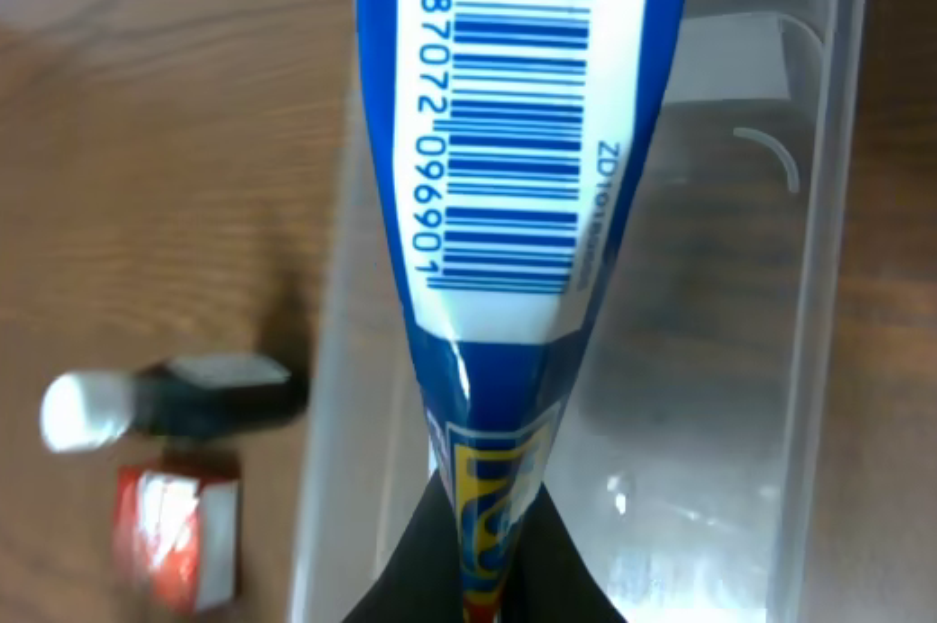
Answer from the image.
Would a gripper starting at the left edge of the image have less or more risk of hitting the red box at (177, 505) than one at the right edge?
[a] more
[b] less
a
If the camera swivels sideways, in which direction, left or right, is the dark bottle at (197, 398) lost before it is ever centred?
[a] left
[b] right
b
